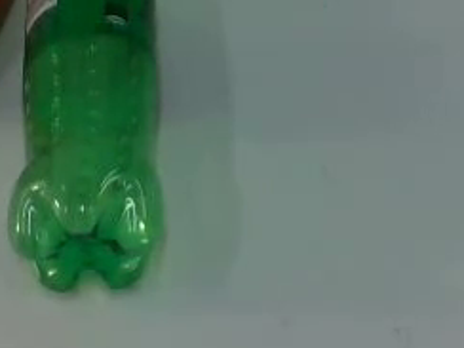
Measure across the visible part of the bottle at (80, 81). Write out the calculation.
Actual size ≈ 5.7 cm
Edges: (23, 81), (156, 81)
Size in the image = 156 − 23 = 133 px
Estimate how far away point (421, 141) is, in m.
0.53
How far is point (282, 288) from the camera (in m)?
0.48
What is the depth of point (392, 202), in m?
0.51
